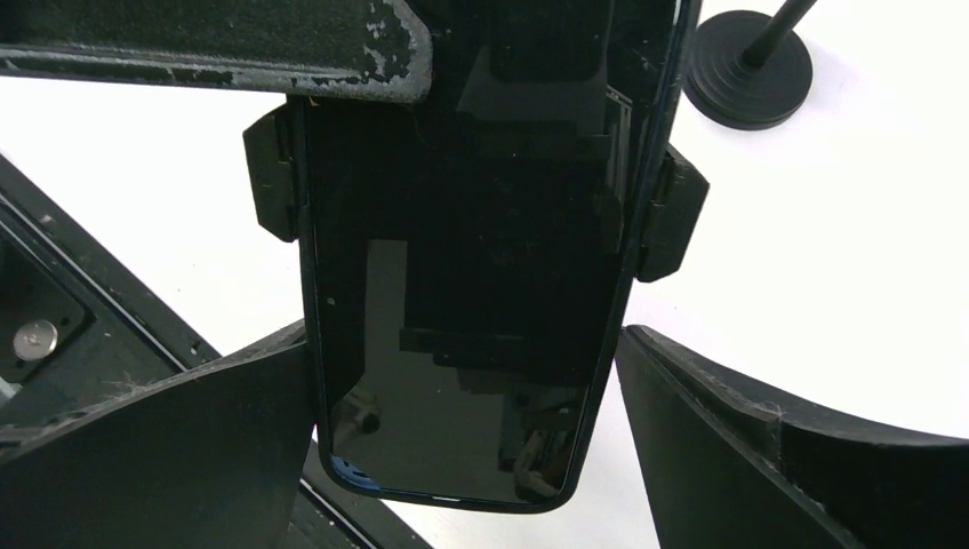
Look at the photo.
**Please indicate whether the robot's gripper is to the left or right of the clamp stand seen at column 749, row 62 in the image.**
left

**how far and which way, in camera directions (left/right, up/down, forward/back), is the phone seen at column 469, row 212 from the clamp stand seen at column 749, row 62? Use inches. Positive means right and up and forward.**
-9.0, -6.5, -12.2

